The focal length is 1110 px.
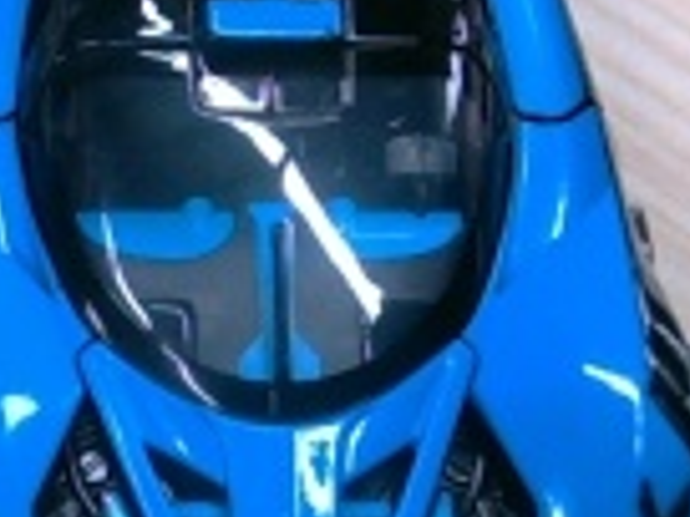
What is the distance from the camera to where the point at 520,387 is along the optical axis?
79 mm

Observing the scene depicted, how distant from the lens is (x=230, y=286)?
8.0 cm

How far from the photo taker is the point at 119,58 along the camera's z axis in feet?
0.278

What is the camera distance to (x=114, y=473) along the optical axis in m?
0.073

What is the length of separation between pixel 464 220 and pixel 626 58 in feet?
0.234

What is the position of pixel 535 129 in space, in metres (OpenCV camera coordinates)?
(0.015, -0.010, 0.092)

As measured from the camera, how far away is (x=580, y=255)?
0.086 meters

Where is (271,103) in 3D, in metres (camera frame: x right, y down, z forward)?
(-0.006, -0.012, 0.085)

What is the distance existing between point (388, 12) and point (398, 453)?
1.36 inches

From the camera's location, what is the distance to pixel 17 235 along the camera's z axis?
0.081 m

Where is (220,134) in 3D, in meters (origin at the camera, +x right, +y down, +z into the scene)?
(-0.010, -0.009, 0.084)

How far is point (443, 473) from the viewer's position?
0.076 m

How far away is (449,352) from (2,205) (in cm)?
3.5

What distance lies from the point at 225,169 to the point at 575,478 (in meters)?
0.033

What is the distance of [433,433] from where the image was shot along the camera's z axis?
3.03 inches

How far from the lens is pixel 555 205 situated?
0.289 ft
